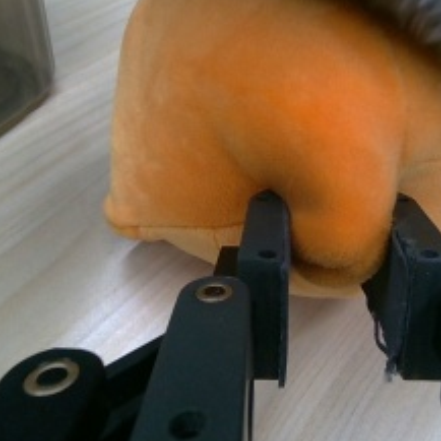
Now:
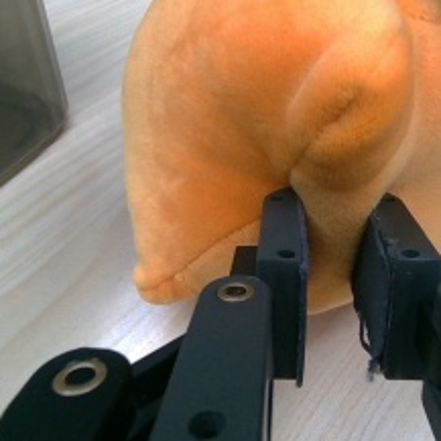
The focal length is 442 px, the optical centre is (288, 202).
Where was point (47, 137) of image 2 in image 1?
[32, 101]
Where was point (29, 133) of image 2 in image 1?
[14, 95]
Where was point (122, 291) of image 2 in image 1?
[113, 265]
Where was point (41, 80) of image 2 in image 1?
[29, 40]
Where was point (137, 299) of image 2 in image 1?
[128, 274]
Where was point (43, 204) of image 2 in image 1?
[28, 171]
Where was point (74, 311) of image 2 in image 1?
[62, 284]
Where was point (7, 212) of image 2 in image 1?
out of view
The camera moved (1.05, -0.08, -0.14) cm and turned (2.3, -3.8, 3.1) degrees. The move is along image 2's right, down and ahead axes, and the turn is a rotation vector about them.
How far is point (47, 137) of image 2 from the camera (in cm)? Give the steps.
In image 1: (32, 101)
Lens distortion: small
With the camera's turn undone = (32, 101) rotated by (-2.3, 3.8, -3.1) degrees = (67, 135)
Parallax in x = 67 - 47 = 20 px
Pixels from centre = 67 - 288 = -221 px
Depth = (focal length · move right - pixels from centre · move ahead) / parallax = (442 · 1.05 - (-221) · (-0.14)) / 20 = (464.1 - 30.94) / 20 = 433.16 / 20 = 21.7 cm
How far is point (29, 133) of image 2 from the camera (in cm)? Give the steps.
In image 1: (14, 95)
Lens distortion: small
With the camera's turn undone = (14, 95) rotated by (-2.3, 3.8, -3.1) degrees = (50, 131)
Parallax in x = 50 - 29 = 21 px
Pixels from centre = 50 - 288 = -238 px
Depth = (focal length · move right - pixels from centre · move ahead) / parallax = (442 · 1.05 - (-238) · (-0.14)) / 21 = (464.1 - 33.32) / 21 = 430.78 / 21 = 20.5 cm
